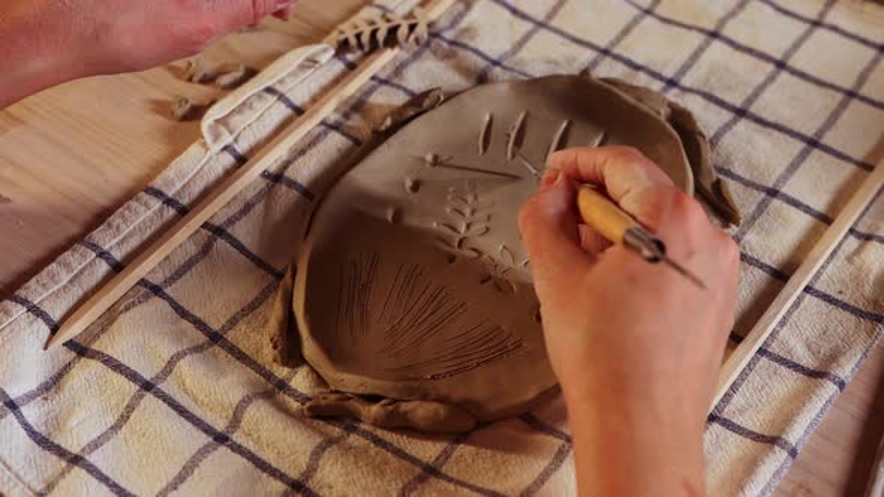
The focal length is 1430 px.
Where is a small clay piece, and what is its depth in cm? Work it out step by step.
Position in the image: (451, 256)
Endpoints: (328, 415), (583, 80)
Size in the image = sqrt((583 - 328)^2 + (415 - 80)^2) = 421 px
True size: about 23.8 cm
Distance from the camera = focal length * true size / size in the image = 1430 * 23.8 / 421 = 80.8 cm
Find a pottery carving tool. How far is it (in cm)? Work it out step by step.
Position in the image: (625, 231)
Endpoints: (577, 195), (704, 288)
Size in the image = sqrt((704 - 577)^2 + (288 - 195)^2) = 157 px
True size: about 7.1 cm
Distance from the camera = focal length * true size / size in the image = 1430 * 7.1 / 157 = 64.7 cm
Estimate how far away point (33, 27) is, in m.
0.76
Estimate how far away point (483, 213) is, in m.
0.83
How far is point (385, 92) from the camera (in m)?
0.94
